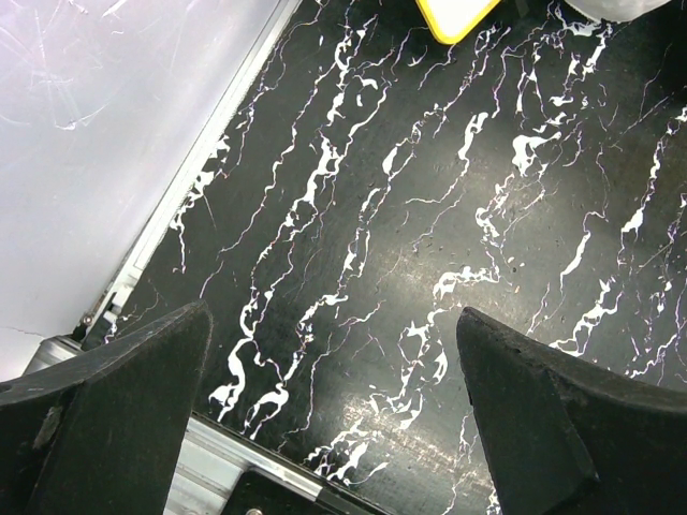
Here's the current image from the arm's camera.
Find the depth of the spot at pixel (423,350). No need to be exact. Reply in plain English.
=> Somewhere near 38 cm.
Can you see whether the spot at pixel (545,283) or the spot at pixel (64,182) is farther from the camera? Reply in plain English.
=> The spot at pixel (545,283) lies farther out.
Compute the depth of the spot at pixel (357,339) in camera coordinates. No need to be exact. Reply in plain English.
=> 38 cm, roughly.
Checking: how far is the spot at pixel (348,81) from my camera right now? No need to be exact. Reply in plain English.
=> Depth: 40 cm.
